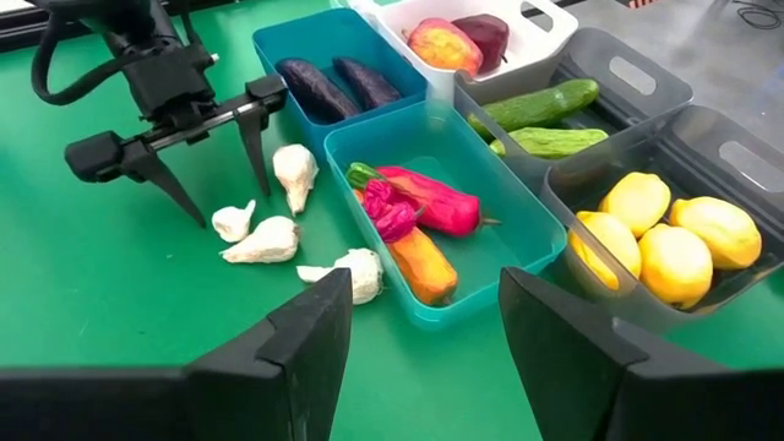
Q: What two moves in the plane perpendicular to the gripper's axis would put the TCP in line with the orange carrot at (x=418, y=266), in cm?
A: right by 1.1, down by 8.5
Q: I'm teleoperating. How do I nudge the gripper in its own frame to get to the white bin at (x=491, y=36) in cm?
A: right by 10.7, up by 9.5, forward by 41.2
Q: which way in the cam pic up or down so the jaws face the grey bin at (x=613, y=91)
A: up
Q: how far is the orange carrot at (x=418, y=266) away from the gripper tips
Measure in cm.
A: 19.9
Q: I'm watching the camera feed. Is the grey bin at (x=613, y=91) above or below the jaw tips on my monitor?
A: above
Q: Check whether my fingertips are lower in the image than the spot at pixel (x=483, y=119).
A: yes
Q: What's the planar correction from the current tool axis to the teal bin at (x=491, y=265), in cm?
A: right by 7.7, down by 10.1
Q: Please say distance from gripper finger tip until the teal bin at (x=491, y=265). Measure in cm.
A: 24.7
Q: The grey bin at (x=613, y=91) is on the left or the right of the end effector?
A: right
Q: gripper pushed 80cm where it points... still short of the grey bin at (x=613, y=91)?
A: no
